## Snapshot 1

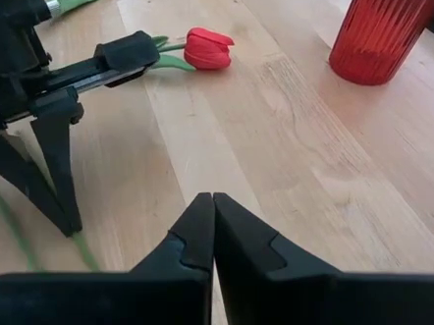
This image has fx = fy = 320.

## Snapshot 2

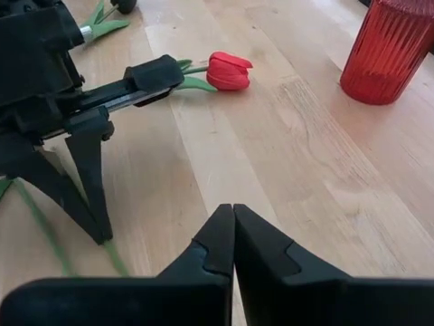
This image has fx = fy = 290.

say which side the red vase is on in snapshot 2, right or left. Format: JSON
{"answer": "right"}
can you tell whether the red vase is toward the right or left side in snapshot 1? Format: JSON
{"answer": "right"}
